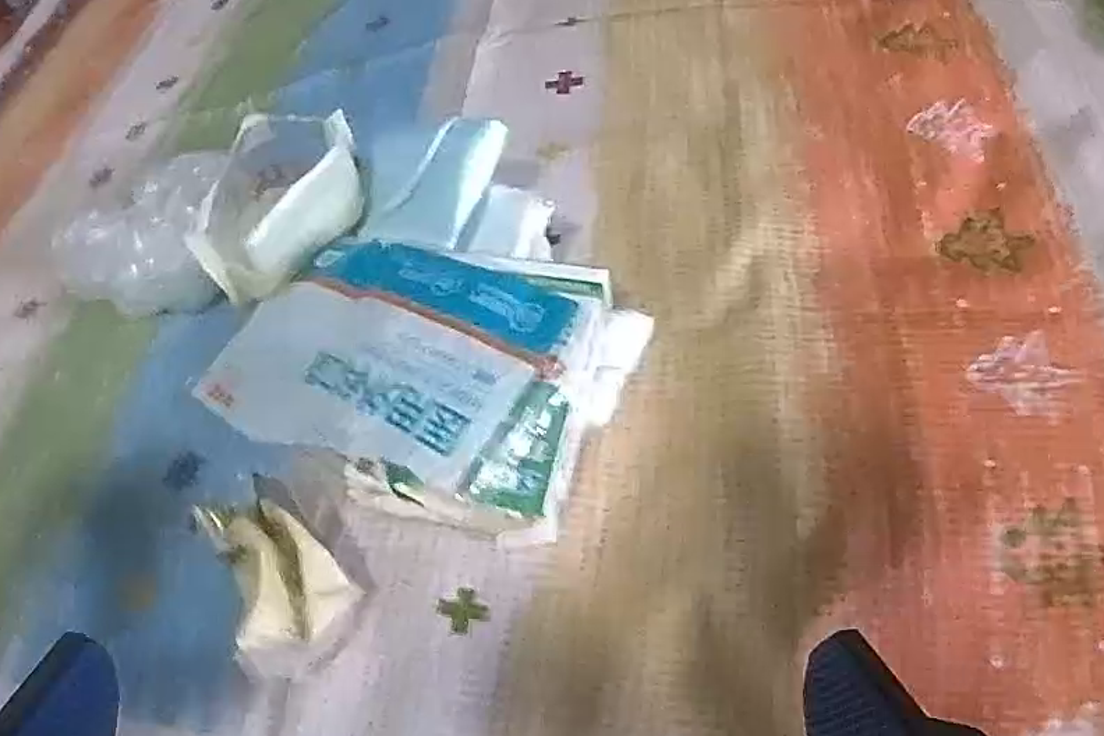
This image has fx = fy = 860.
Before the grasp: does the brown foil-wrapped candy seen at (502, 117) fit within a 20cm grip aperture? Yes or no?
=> can't see any brown foil-wrapped candy
